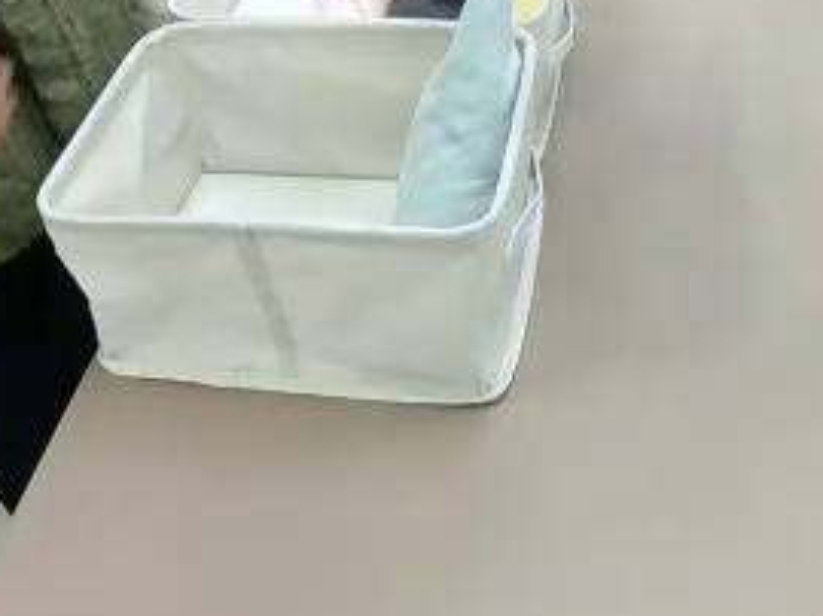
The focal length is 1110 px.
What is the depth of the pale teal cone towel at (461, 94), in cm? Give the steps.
Actual size ≈ 5.5 cm
Endpoints: (426, 86), (514, 108)
Apparent size = √((514 − 426)² + (108 − 86)²) = 91 px
Depth = focal length × actual size ÷ apparent size = 1110 × 5.5 ÷ 91 = 67.1 cm
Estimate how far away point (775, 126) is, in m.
0.831
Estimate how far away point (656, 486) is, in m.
0.626
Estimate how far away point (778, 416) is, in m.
0.649
